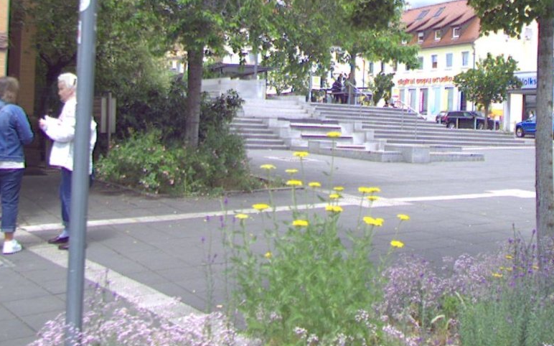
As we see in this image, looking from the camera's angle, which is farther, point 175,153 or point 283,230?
point 175,153

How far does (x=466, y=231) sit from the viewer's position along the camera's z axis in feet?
27.3

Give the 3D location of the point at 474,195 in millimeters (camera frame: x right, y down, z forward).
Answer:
(3222, 350, 11647)

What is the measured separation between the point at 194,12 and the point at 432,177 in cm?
643

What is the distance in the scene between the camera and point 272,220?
8780mm

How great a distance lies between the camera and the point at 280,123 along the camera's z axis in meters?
22.5

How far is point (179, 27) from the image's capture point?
10096 millimetres

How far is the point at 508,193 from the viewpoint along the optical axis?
39.6 ft

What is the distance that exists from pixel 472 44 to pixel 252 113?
45.3m

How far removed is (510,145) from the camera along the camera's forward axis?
26.6 m

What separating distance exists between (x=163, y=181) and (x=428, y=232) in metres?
4.48

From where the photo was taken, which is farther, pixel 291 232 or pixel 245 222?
pixel 245 222

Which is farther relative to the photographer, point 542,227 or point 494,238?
point 542,227

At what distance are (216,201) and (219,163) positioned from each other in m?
1.03

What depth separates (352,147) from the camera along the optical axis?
905 inches

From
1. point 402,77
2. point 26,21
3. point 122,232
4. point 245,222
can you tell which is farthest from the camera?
point 402,77

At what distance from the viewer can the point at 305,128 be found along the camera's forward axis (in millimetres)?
23547

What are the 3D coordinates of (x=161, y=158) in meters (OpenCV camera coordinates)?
(-1.73, -0.21, 10.70)

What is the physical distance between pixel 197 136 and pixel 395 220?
4.33 m

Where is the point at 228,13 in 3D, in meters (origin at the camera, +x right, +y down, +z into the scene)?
(-0.68, -2.14, 9.83)

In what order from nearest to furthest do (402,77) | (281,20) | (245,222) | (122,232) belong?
(122,232)
(245,222)
(281,20)
(402,77)

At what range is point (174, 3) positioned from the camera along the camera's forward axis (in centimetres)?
1027

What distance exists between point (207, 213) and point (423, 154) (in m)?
10.4
